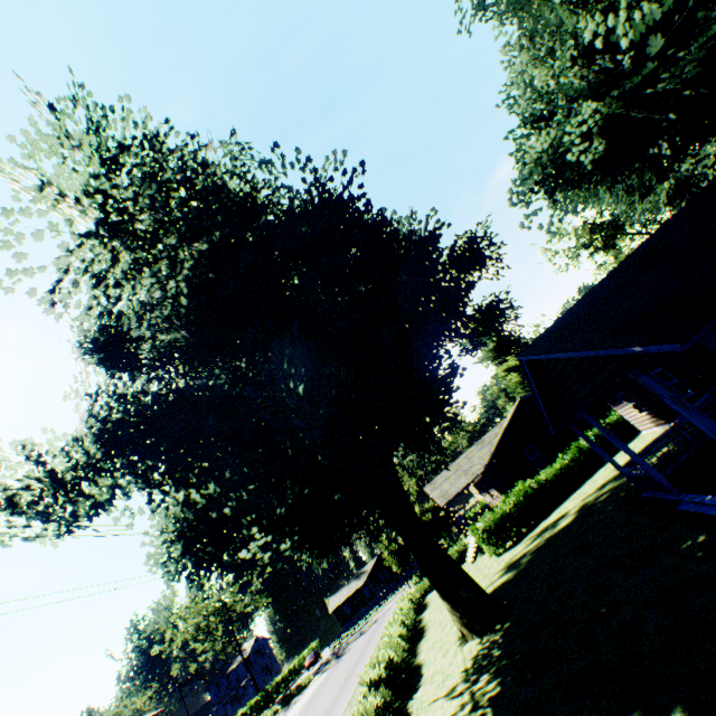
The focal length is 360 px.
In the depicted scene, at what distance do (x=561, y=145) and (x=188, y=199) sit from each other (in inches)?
748

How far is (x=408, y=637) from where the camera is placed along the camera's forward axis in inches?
822

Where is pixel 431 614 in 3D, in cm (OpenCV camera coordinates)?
(484, 1695, 2364)

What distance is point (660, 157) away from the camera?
1928cm

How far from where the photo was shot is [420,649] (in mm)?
18438

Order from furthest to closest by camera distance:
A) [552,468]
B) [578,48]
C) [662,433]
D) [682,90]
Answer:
[552,468] → [578,48] → [682,90] → [662,433]

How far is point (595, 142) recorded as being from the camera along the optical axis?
1711 cm

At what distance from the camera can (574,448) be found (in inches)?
954

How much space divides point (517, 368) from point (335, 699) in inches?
1378

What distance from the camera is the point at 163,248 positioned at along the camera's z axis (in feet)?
40.7

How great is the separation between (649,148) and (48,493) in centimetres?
2620

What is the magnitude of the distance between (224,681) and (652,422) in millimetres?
93949

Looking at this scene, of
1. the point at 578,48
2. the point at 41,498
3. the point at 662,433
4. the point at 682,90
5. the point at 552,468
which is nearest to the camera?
the point at 41,498

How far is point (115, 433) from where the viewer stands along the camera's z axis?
1129 cm

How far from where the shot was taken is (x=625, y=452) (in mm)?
11273

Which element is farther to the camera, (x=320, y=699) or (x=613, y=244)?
(x=613, y=244)

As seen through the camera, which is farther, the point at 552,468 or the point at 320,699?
the point at 320,699

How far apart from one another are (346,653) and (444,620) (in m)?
27.9

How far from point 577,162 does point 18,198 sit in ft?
85.3

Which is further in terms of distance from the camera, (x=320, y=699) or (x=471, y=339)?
(x=320, y=699)

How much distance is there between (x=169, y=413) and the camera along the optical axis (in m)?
9.68

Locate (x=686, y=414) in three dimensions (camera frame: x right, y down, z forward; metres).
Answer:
(6.48, 1.12, 7.07)

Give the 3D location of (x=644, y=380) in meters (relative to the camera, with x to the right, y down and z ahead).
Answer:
(5.95, 0.48, 7.43)
